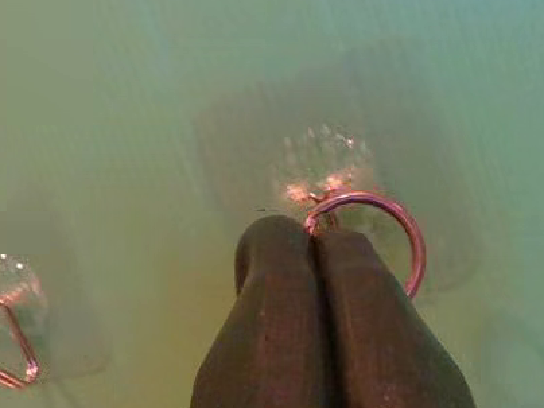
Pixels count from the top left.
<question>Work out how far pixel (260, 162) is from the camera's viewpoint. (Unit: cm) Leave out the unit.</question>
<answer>12.7</answer>
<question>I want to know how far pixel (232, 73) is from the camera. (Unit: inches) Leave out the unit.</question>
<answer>4.8</answer>
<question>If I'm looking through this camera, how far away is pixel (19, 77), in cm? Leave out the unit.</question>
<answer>14.2</answer>
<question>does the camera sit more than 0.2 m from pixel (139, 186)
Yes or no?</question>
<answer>no</answer>
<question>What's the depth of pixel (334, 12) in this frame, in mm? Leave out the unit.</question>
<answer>112</answer>
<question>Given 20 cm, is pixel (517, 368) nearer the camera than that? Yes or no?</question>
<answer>yes</answer>
